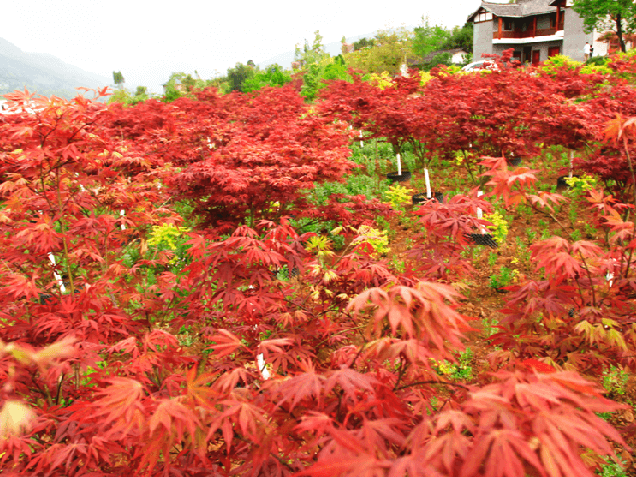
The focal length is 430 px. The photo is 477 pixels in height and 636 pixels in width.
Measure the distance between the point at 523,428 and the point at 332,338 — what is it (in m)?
1.80

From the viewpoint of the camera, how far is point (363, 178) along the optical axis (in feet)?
33.0

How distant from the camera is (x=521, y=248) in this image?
6.51m

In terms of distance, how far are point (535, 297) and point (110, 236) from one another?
14.7 ft

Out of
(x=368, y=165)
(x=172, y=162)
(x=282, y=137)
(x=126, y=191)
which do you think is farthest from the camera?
(x=368, y=165)

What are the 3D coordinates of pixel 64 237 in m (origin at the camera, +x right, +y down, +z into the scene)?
(-1.91, -0.01, 3.55)

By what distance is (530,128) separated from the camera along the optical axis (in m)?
7.45

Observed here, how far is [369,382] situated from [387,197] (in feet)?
24.5

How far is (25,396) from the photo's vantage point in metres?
2.61

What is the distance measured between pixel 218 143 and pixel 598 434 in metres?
9.19

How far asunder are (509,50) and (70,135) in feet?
25.9

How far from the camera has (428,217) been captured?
2794mm

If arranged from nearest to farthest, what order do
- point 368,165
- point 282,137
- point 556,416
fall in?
point 556,416, point 282,137, point 368,165

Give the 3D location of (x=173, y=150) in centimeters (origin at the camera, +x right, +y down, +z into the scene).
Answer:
(-273, -170, 873)

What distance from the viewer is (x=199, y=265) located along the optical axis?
3.32m

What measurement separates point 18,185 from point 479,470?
435 cm

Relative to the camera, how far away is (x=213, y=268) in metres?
3.23

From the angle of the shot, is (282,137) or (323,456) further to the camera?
(282,137)

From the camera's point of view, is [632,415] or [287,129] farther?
[287,129]

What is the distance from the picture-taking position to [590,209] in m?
3.16

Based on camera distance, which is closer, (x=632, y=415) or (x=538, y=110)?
(x=632, y=415)

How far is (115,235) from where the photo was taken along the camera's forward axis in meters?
4.94

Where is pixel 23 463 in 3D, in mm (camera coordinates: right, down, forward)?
(-1385, 1071, 2237)
